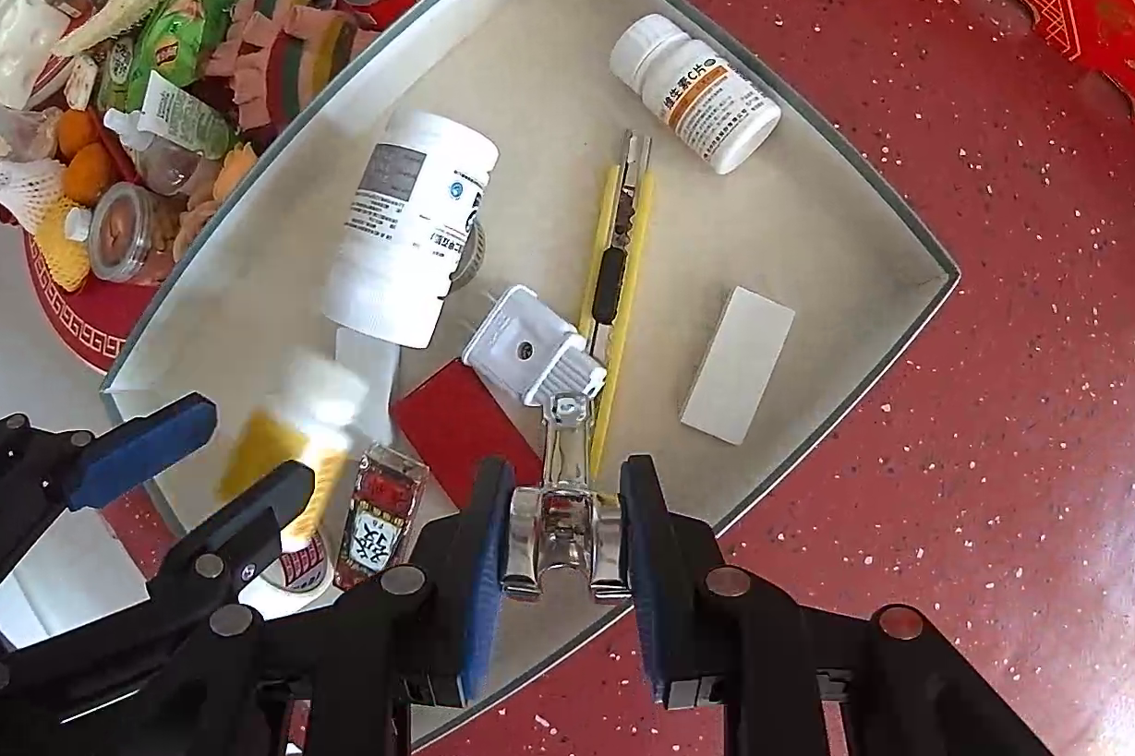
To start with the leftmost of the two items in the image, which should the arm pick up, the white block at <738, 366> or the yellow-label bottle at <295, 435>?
the yellow-label bottle
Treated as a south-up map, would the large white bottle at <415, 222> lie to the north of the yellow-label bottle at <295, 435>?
no
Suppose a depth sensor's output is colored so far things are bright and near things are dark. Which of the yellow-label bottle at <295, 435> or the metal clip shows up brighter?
the yellow-label bottle
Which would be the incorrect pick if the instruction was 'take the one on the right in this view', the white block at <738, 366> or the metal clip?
the metal clip
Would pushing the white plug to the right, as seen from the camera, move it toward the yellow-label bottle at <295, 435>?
no
